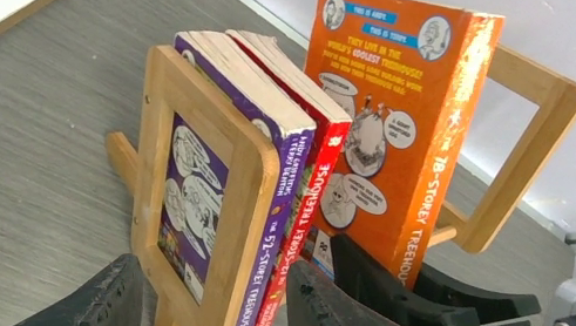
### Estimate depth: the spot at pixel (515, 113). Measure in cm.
The depth is 68.7 centimeters.

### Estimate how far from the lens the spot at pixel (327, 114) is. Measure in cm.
I'd estimate 29.0 centimeters.

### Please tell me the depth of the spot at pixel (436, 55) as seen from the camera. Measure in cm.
Close to 28.8 centimeters.

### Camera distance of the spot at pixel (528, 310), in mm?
Estimated at 287 millimeters.

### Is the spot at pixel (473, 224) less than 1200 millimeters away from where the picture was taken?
Yes

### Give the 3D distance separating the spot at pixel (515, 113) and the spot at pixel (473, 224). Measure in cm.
About 19.2 centimeters apart.

